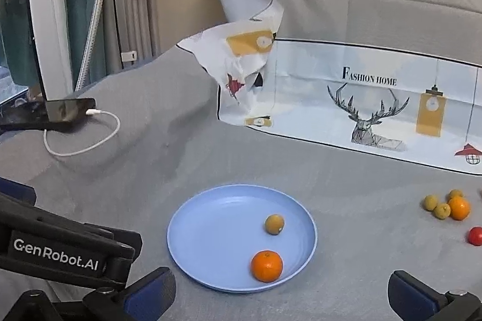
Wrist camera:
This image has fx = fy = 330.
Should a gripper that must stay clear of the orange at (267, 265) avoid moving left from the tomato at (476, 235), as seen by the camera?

yes

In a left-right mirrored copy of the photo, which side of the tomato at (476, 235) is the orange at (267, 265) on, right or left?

right

